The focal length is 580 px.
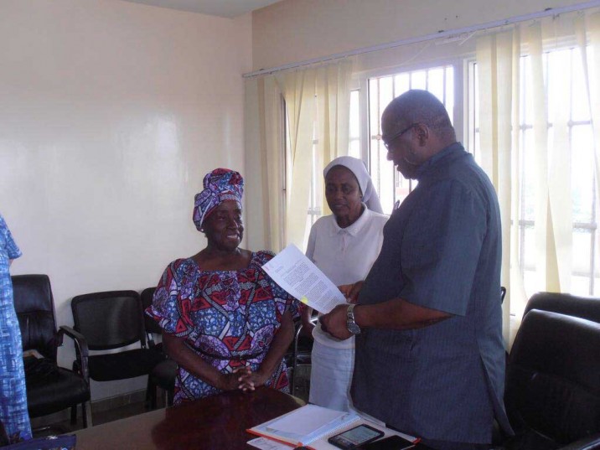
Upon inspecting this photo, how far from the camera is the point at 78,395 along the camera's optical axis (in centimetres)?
348

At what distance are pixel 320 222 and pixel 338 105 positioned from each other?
1561 millimetres

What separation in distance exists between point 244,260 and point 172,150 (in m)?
2.90

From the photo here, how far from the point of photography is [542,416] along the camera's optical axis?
2086mm

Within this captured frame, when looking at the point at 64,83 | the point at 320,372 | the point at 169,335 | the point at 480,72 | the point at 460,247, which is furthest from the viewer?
the point at 64,83

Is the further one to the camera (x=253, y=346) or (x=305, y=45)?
(x=305, y=45)

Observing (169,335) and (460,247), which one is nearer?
(460,247)

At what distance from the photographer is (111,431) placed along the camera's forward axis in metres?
1.69

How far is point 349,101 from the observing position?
4.35 metres

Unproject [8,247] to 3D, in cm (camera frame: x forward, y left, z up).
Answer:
(304, 152, -12)

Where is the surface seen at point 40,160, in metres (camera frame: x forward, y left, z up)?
(4.16, 1.85, 0.46)

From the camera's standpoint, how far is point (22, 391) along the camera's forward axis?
2.74m

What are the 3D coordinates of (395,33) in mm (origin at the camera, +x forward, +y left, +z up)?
(4094, -675, 1343)

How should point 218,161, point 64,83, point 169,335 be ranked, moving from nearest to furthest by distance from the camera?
point 169,335
point 64,83
point 218,161

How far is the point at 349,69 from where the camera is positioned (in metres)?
4.32

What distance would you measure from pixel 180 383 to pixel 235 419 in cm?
43

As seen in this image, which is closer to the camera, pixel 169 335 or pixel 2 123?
pixel 169 335

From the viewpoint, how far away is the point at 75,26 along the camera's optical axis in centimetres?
428

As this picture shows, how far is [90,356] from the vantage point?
13.6 ft

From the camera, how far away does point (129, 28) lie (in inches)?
179

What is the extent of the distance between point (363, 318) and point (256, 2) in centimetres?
350

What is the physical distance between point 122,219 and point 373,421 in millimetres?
3394

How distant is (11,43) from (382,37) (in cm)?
258
